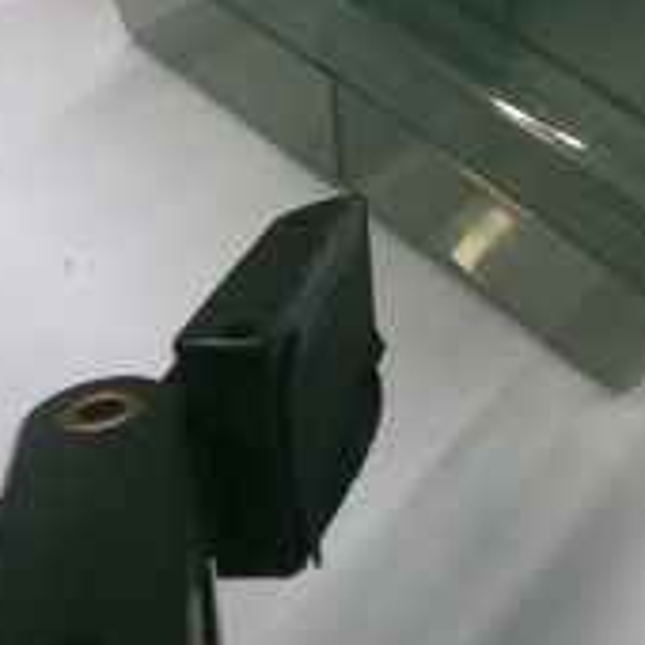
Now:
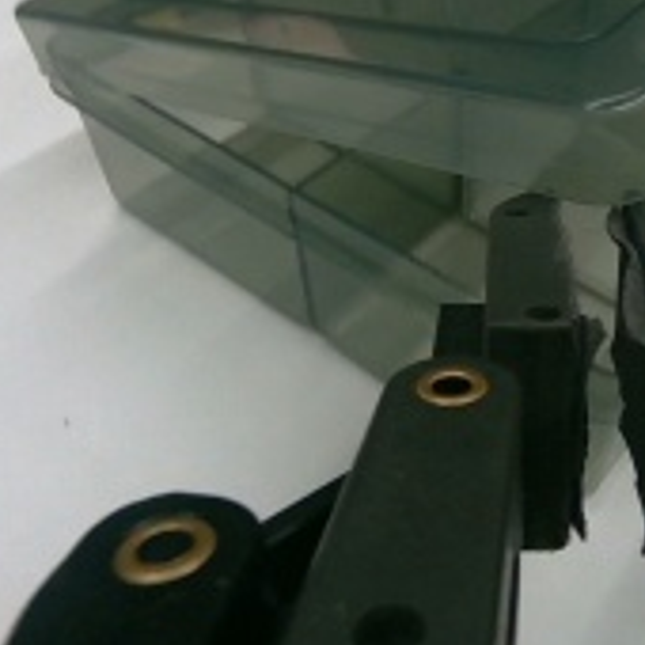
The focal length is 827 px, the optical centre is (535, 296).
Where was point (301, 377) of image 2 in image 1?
hidden
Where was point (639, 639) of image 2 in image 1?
out of view
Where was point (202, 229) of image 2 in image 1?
[220, 67]
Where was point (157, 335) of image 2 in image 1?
[167, 181]
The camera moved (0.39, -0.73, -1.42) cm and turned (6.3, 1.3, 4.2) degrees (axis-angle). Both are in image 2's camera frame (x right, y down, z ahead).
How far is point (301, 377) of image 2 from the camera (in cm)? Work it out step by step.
Match in image 1: hidden, so can't triangulate
Depth ≈ 16.1 cm
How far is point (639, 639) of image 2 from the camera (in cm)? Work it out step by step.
Match in image 1: out of view, so can't triangulate
Depth ≈ 13.3 cm
